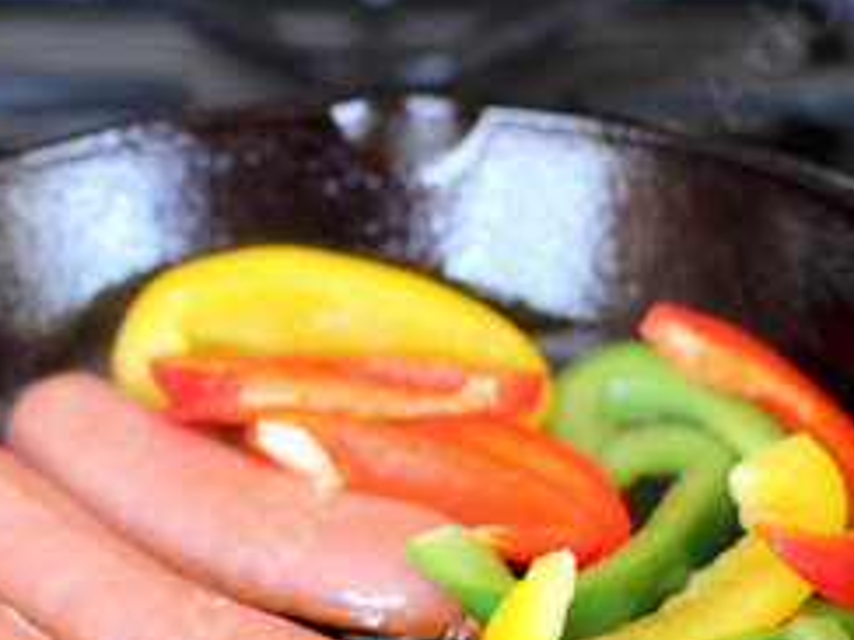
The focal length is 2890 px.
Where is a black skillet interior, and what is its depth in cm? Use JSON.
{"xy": [411, 204], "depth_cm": 66.2}
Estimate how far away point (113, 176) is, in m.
0.65
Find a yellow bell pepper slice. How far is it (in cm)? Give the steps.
Pixel: (309, 316)
Edges: (131, 309), (533, 344)
Size in pixels = √((533 - 131)² + (344 - 309)²) = 404 px
Physical size ≈ 9.1 cm
Depth = focal length × physical size / size in pixels = 2890 × 9.1 / 404 = 65.1 cm
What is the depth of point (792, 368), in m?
0.63
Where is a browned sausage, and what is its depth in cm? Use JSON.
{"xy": [131, 603], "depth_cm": 57.6}
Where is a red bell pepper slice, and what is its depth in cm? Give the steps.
Pixel: (337, 386)
Edges: (155, 379), (540, 389)
Size in pixels = √((540 - 155)² + (389 - 379)²) = 385 px
Physical size ≈ 8.4 cm
Depth = focal length × physical size / size in pixels = 2890 × 8.4 / 385 = 63.1 cm
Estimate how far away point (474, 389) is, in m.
0.63
